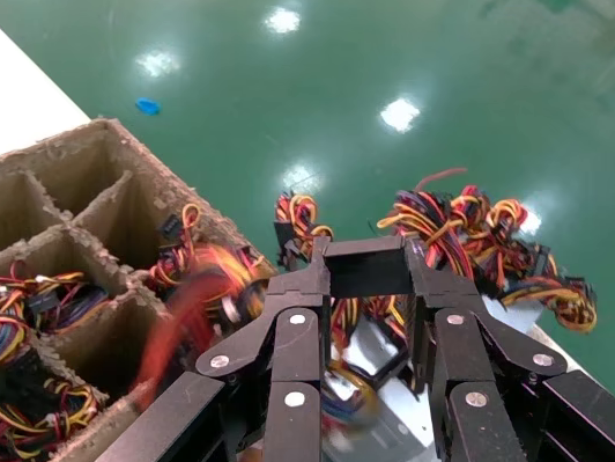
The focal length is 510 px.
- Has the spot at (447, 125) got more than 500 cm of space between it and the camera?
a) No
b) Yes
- a
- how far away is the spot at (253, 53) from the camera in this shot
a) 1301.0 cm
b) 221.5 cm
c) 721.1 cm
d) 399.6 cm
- b
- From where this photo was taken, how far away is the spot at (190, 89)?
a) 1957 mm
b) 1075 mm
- a
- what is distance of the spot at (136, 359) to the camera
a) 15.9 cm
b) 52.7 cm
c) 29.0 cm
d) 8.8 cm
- b
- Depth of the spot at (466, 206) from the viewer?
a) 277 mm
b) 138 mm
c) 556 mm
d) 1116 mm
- c
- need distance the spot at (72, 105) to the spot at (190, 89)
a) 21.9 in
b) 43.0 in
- b
